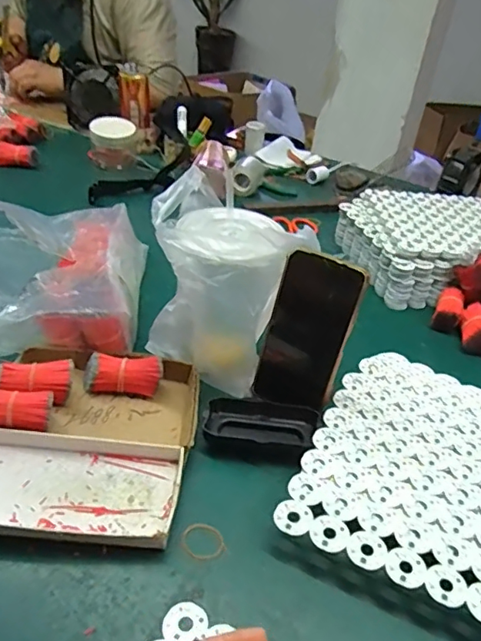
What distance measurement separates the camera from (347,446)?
472mm

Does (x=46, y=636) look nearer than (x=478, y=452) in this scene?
Yes

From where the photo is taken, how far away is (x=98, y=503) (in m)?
0.432

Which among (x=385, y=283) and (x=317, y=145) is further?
(x=317, y=145)

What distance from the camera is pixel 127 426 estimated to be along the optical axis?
0.503m

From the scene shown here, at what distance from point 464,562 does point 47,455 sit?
36.0 cm

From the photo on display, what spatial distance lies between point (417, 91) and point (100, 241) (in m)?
1.680

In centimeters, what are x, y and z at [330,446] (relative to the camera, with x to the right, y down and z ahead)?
(8.3, 11.5, 47.1)

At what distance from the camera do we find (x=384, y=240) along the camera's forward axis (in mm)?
748

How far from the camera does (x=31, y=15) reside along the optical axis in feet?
4.344

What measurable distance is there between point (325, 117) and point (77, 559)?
6.419 feet

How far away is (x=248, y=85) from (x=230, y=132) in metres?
1.546

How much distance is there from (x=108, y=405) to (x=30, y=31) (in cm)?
118.7

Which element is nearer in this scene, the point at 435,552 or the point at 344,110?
the point at 435,552

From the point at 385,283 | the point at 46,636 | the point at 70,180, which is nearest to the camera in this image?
the point at 46,636

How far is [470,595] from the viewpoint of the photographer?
36.4 centimetres

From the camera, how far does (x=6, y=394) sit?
477mm

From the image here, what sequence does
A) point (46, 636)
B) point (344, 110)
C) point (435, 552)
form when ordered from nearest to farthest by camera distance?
point (46, 636) → point (435, 552) → point (344, 110)

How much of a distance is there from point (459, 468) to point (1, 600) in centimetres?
38.4

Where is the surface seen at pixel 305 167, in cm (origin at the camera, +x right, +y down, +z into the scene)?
(13.0, -30.0, 105.8)

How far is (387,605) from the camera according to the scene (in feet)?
1.278

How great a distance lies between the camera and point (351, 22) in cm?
184.2

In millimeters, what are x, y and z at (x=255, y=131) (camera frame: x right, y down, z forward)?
(32, -377, 1080)
